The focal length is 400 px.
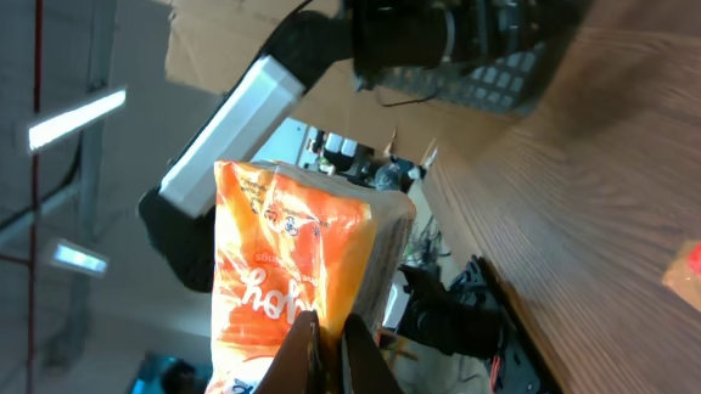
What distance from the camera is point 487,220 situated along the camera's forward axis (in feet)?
2.18

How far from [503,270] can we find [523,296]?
0.211 ft

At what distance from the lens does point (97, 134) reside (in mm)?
3484

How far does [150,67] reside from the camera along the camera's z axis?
131.55 inches

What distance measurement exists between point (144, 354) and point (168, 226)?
493.6 cm

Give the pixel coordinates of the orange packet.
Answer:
(291, 257)

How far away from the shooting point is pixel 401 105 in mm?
941

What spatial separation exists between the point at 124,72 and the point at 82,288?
7.790 ft

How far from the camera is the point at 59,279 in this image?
3.88m

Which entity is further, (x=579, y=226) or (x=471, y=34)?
(x=579, y=226)

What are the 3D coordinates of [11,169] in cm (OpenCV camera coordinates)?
(-260.9, -21.0, 291.1)

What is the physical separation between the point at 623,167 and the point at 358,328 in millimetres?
456

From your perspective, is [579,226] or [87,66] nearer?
[579,226]

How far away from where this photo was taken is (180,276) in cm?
42.2

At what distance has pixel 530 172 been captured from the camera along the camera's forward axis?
591 millimetres

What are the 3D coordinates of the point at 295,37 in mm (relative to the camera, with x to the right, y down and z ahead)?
(-52, -150, 364)

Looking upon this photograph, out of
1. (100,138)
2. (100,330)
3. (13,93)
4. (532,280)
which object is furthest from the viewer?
(100,330)

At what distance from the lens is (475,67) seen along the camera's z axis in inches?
17.57
